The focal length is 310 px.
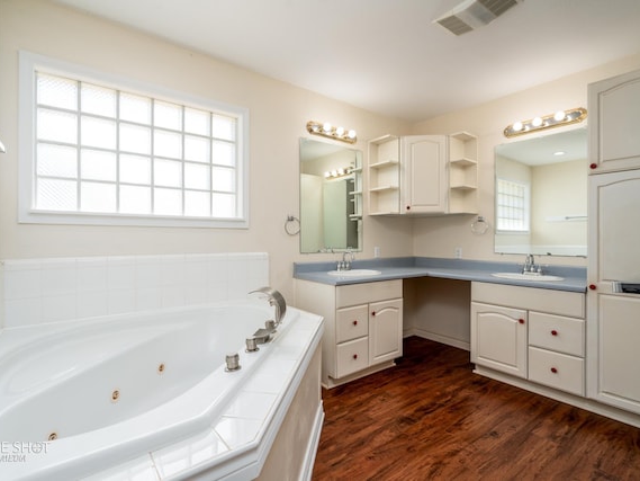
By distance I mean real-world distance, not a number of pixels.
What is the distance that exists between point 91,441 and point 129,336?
1.17 meters

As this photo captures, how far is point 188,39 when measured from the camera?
212cm

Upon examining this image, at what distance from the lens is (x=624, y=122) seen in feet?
6.07

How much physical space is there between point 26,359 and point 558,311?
3.06m

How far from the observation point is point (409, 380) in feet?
8.03

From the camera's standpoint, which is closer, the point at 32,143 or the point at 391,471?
the point at 391,471

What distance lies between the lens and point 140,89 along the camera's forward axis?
2065 millimetres

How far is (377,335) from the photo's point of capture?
2.53 m

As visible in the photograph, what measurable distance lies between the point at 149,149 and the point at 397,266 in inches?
104

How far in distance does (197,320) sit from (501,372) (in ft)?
7.68

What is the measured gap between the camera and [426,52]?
2260 mm

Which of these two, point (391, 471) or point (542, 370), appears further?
point (542, 370)

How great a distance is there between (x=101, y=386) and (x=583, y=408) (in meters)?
2.86

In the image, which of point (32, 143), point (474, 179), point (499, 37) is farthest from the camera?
point (474, 179)

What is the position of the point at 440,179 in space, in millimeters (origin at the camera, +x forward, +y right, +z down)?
(2976, 1159, -586)

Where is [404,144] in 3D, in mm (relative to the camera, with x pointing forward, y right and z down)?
(3036, 829, -942)

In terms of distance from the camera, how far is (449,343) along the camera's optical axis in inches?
131

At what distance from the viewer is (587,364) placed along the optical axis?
1989mm

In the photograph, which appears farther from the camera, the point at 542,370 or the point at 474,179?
the point at 474,179

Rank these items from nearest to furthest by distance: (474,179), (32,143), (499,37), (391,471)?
(391,471)
(32,143)
(499,37)
(474,179)

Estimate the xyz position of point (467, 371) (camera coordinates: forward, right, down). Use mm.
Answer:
(2635, 1255, 1112)

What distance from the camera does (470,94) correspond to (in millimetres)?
2895

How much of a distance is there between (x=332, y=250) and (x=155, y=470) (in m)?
2.40
